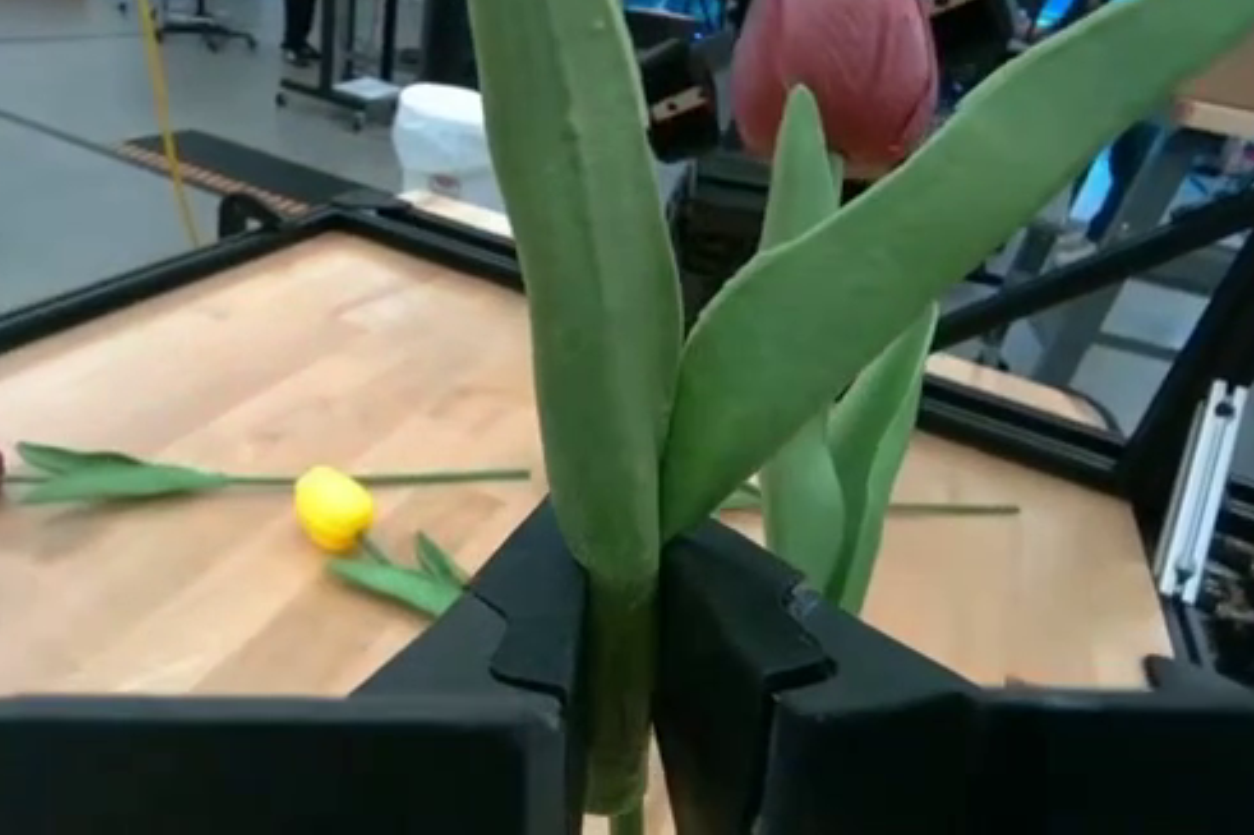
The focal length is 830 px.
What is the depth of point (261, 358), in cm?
60.4
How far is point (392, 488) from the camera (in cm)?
49.6
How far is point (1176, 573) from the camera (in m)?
0.527
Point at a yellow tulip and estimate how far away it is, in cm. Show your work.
Position in the image: (330, 499)
Edges: (301, 477), (360, 537)
Apparent size = sqrt((360 - 301)**2 + (537 - 477)**2) = 84 px
True size ~ 4.5 cm
Distance from the camera = focal length * true size / apparent size = 830 * 4.5 / 84 = 44.5 cm
